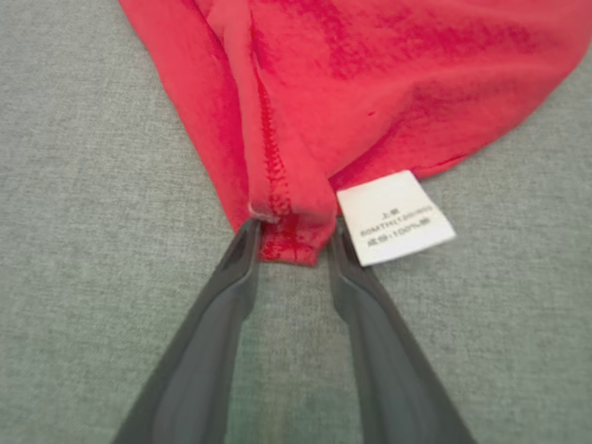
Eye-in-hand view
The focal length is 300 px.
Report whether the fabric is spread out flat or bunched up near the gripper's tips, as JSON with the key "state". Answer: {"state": "bunched up"}
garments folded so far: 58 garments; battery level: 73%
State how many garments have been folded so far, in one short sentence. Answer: So far, 58 garments have been folded.
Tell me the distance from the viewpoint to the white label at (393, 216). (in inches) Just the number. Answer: 3.8
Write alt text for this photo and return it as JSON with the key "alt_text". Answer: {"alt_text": "Two dark gripper fingers at the edge of a red cloth with a white printed tag, on a grey-green surface."}
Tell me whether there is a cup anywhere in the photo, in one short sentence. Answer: No, there is no cup in the photo.
